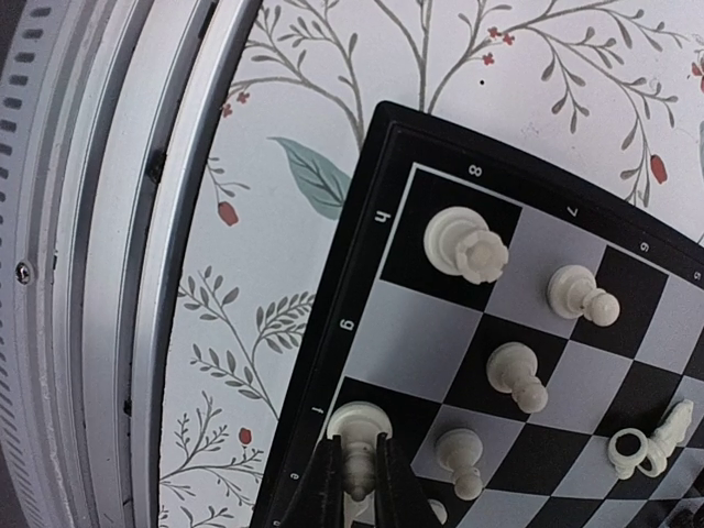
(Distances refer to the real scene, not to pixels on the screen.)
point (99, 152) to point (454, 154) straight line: 13 cm.
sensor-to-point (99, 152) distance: 12 cm.
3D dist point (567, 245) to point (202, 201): 11 cm.
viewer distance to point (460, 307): 10 cm.
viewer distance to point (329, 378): 11 cm.
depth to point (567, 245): 10 cm.
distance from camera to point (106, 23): 10 cm.
